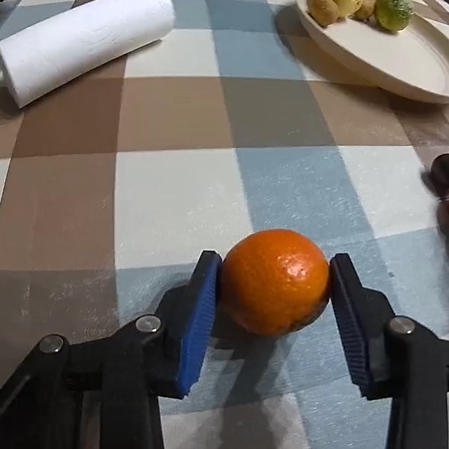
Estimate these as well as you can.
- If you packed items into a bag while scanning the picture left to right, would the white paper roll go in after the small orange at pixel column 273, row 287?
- No
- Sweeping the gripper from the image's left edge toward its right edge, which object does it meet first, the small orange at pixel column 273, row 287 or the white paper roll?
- The white paper roll
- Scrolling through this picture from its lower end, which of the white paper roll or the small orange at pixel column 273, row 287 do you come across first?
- The small orange
